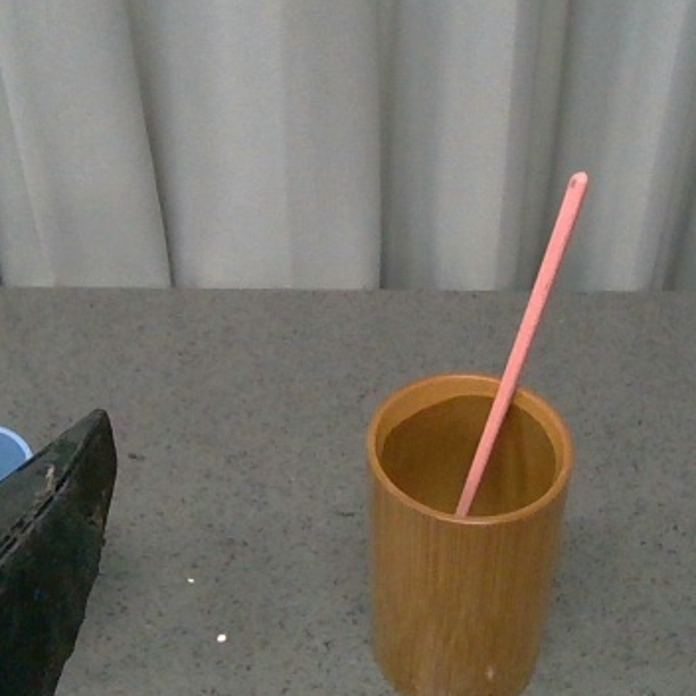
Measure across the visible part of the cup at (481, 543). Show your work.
Real size ≈ 7.2 cm
Edge pixels: (372, 543), (558, 543)
Size in the image = 558 − 372 = 186 px
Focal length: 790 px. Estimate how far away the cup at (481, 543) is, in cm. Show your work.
Depth = focal length × real size / size in the image = 790 × 7.2 / 186 = 30.6 cm
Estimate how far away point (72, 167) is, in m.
0.583
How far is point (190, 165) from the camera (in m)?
0.607
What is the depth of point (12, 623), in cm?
7.6
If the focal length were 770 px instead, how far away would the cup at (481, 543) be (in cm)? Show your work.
Depth = focal length × real size / size in the image = 770 × 7.2 / 186 = 29.8 cm
